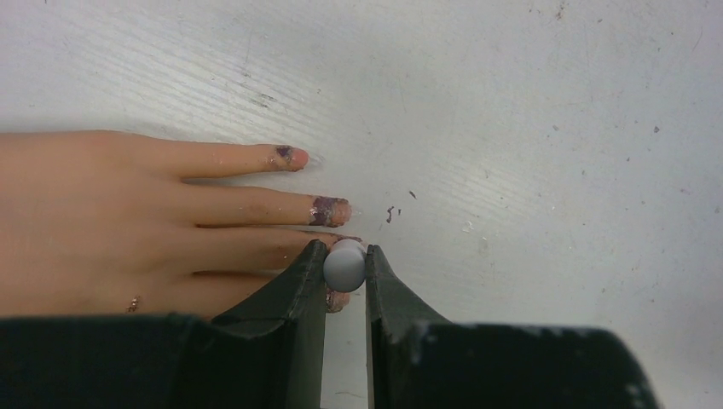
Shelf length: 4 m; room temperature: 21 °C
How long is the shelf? 4 m
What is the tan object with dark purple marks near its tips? A hand, likely a mannequin or practice hand
I want to know how far the spot at (334, 284) is from the camera. Roughly is fine. 13 centimeters
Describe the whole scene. A tan, artificial-looking hand reaches in from the left across a scuffed white surface, with dark purple residue around its fingertips. A black gripper at the bottom holds a small, rounded white item over the fingers. A few dark flecks are scattered on the surface, which is otherwise mostly empty.
I'd like to know the distance between the small round white cap at (344, 267) and the spot at (685, 95). Roughly is fine. 28 centimeters
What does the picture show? A black gripper holds a small round white object over the fingertips of a fake-looking hand lying on a scuffed white surface.
